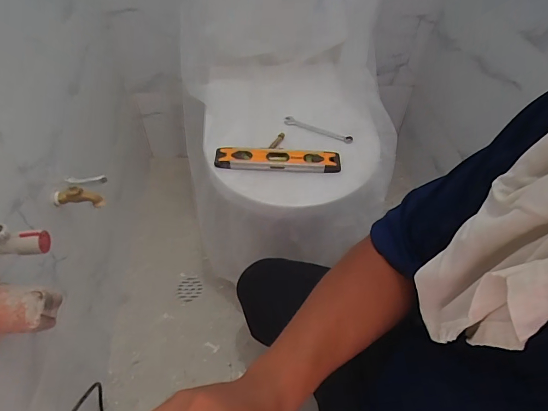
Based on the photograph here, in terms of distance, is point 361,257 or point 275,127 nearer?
point 361,257

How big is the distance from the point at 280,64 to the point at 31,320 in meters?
0.672

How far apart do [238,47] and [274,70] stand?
5.74 inches

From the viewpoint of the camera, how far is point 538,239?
0.794 feet

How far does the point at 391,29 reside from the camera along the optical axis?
978mm

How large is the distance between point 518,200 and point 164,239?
90.1 centimetres

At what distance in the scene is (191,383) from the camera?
2.573 ft

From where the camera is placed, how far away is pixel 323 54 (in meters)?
0.824

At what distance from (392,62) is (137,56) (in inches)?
28.75

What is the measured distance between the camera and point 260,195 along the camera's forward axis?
60.8 cm

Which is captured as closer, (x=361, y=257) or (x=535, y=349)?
(x=535, y=349)

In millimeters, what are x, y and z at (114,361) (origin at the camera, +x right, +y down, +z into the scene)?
(-356, 349, 824)

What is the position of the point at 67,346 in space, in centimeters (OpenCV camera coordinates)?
(-37.7, 25.8, 67.4)

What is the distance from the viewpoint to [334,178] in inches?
25.51

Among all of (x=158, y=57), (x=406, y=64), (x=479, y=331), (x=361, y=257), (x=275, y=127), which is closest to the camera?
(x=479, y=331)

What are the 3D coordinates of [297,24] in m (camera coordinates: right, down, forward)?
(0.060, -0.467, 0.950)

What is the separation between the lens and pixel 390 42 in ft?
3.341

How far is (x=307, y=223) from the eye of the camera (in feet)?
2.054

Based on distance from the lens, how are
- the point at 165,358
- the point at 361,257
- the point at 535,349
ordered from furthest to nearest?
the point at 165,358, the point at 361,257, the point at 535,349

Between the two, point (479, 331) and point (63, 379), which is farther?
point (63, 379)

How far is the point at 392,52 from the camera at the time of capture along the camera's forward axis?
1053 millimetres

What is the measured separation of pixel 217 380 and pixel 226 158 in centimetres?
48.5

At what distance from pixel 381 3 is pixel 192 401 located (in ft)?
2.980
